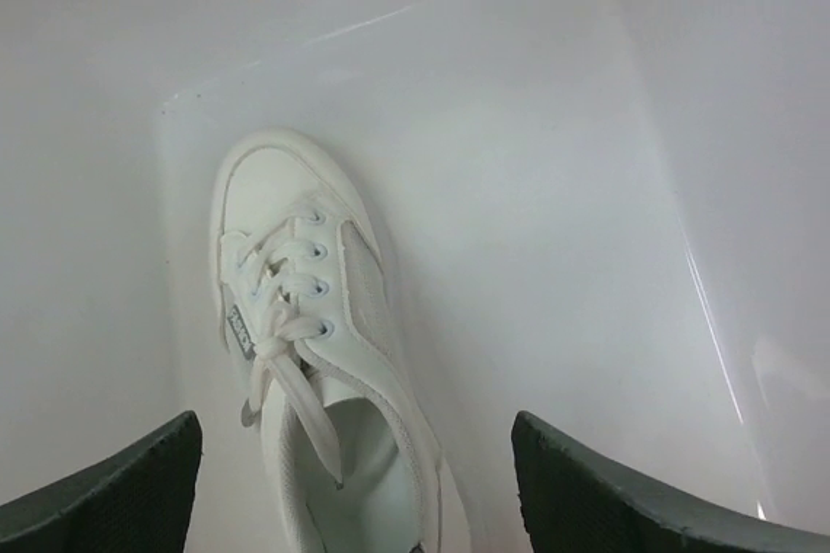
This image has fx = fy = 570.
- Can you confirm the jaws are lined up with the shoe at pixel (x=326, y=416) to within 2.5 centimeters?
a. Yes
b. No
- b
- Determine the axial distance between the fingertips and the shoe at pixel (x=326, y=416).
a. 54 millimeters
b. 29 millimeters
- b
